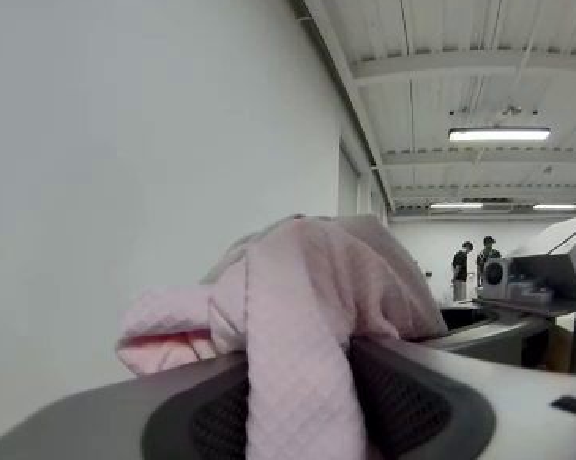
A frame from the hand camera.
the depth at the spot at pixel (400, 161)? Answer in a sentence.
Measured from the camera, the spot at pixel (400, 161) is 306.3 centimeters away.

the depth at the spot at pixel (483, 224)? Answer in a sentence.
Measured from the camera, the spot at pixel (483, 224) is 367.9 centimeters away.

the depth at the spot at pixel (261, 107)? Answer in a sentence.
Measured from the camera, the spot at pixel (261, 107) is 108.8 centimeters away.

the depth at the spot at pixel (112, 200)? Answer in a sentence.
Measured from the camera, the spot at pixel (112, 200) is 54.1 centimeters away.

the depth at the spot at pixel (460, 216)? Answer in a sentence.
Measured from the camera, the spot at pixel (460, 216) is 389.1 centimeters away.

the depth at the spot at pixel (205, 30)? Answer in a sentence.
Measured from the camera, the spot at pixel (205, 30) is 78.1 centimeters away.

